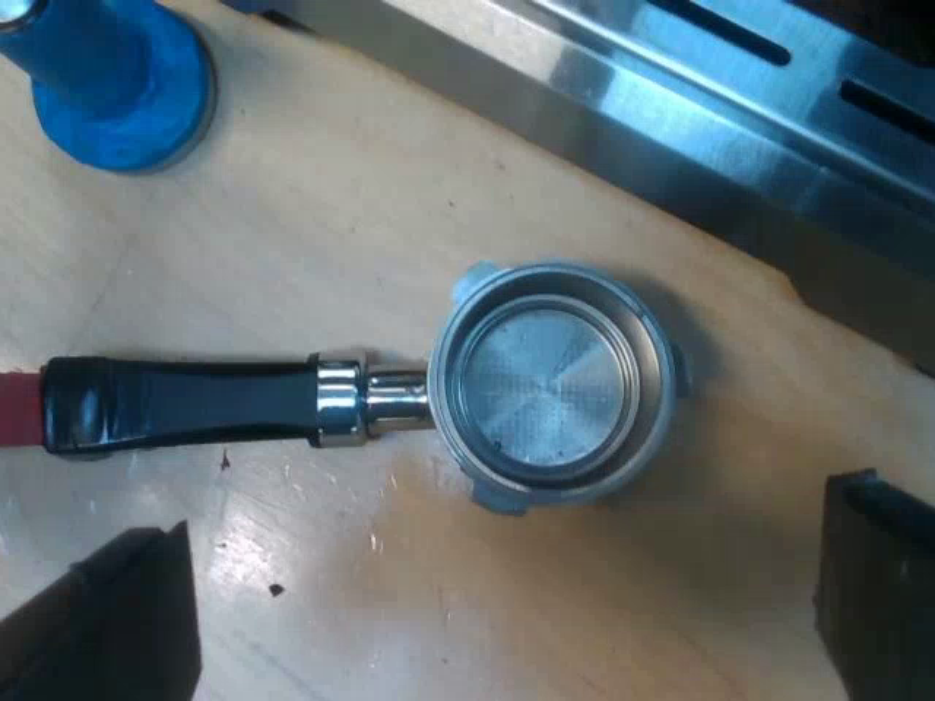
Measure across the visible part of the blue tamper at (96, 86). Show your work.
Actual span ≈ 5.0 cm
Opposite edges: (31, 86), (215, 86)
Span in the image = 215 − 31 = 184 px
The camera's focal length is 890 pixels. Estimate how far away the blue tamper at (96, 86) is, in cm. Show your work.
Depth = focal length × actual span / span in the image = 890 × 5.0 / 184 = 24.2 cm
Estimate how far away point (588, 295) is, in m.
0.22
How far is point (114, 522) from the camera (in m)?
0.26
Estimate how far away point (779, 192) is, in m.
0.20
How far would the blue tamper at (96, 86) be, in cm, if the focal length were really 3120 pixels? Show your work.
Depth = focal length × actual span / span in the image = 3120 × 5.0 / 184 = 84.8 cm
